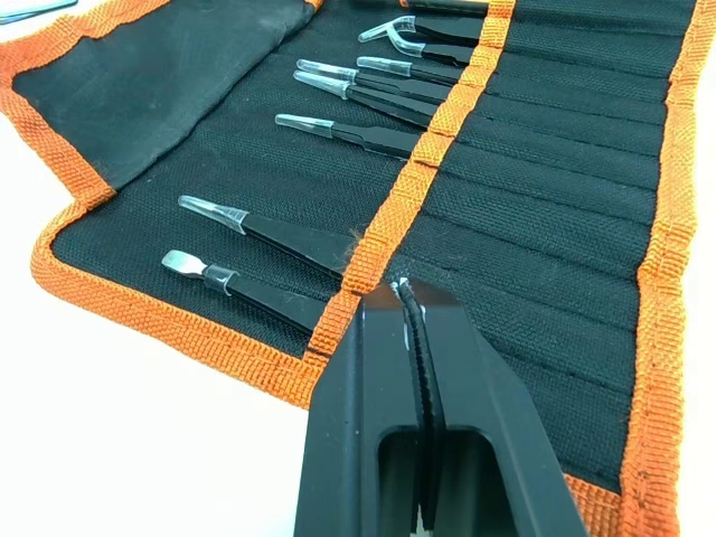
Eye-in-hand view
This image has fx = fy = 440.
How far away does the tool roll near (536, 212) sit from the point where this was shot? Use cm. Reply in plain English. 11.7 cm, roughly.
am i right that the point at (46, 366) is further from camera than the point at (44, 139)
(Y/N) N
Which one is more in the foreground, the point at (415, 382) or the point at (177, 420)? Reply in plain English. It's the point at (415, 382).
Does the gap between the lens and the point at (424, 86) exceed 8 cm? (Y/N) Y
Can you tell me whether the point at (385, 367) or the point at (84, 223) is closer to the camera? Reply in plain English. The point at (385, 367), I think.
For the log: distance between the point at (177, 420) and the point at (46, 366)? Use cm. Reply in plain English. About 4.1 cm, straight-line.
